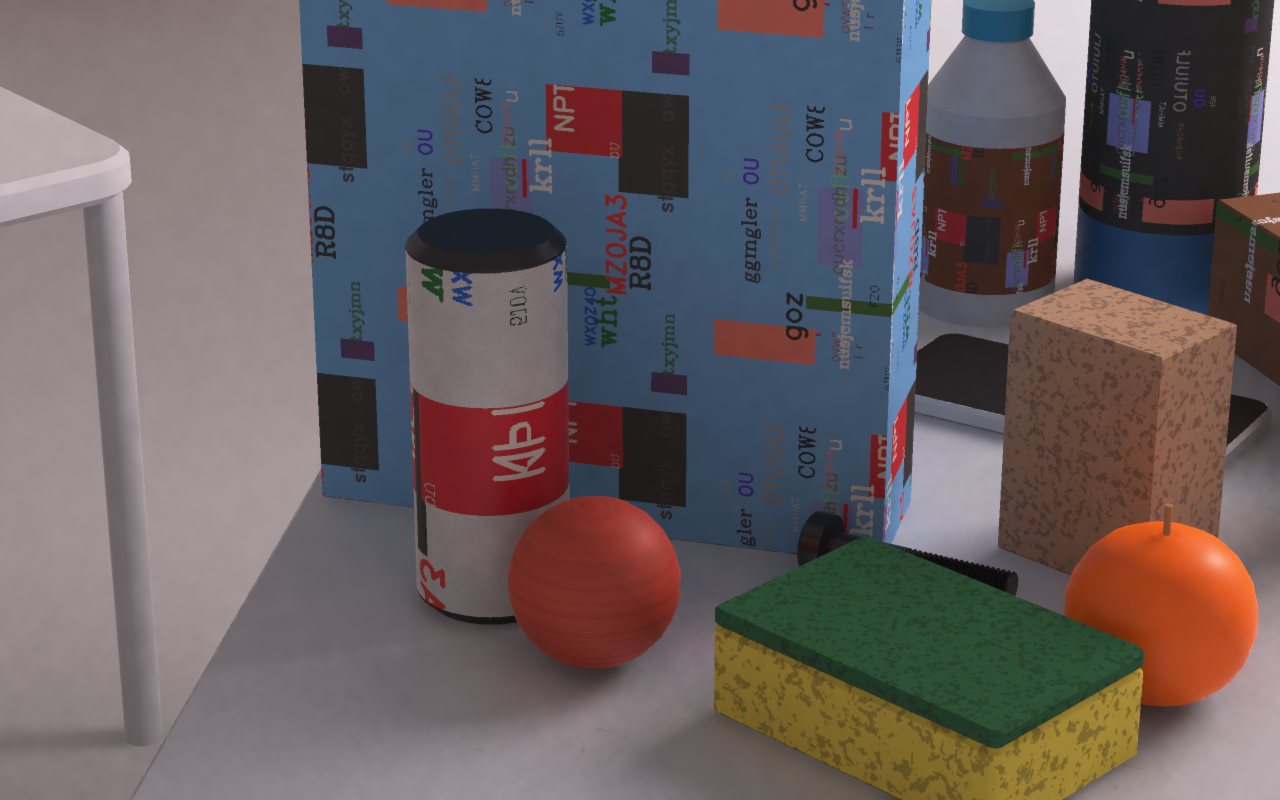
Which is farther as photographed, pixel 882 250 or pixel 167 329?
pixel 167 329

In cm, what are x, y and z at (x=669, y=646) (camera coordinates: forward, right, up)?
(96.7, 1.0, -8.3)

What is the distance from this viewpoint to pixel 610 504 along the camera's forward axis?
0.938 meters

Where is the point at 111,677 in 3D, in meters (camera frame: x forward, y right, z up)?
(2.257, -0.413, -0.217)

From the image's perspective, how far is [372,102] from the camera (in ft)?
3.306

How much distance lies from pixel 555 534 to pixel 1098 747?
0.607 ft

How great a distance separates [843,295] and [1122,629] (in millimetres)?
159

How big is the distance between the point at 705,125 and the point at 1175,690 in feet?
0.805

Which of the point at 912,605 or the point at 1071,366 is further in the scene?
the point at 1071,366

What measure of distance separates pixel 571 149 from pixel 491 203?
0.122 ft

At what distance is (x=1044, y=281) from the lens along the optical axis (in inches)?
48.64

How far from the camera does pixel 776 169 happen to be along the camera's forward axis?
976mm

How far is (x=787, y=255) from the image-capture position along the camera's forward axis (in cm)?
98.7

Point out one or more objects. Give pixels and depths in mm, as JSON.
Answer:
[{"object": "box", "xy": [1110, 420], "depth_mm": 982}, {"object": "can", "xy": [484, 399], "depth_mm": 944}]

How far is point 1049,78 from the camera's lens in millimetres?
1211

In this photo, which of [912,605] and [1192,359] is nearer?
[912,605]

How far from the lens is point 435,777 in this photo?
2.915ft

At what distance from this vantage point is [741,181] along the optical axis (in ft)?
3.220
